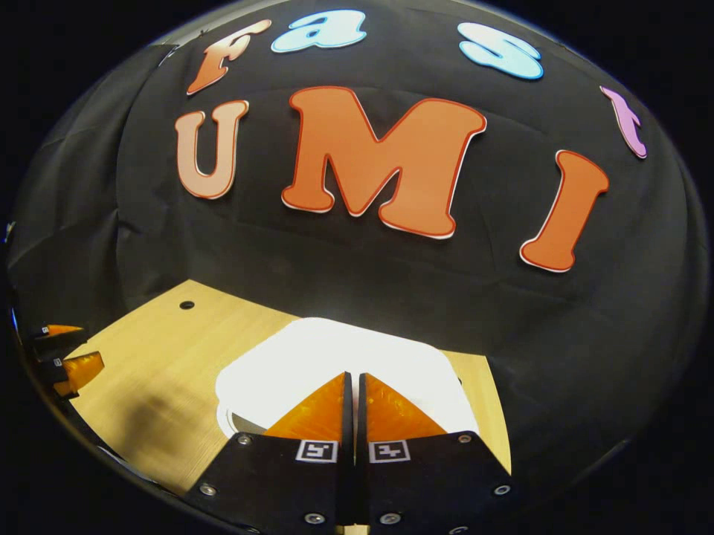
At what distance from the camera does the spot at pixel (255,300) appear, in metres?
0.690 m
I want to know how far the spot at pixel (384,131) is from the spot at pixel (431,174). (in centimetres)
11.4 cm
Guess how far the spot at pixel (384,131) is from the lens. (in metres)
0.334 m
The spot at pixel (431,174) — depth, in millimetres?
358 mm
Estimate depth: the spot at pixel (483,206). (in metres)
0.364 m
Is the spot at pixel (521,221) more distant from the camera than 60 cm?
No
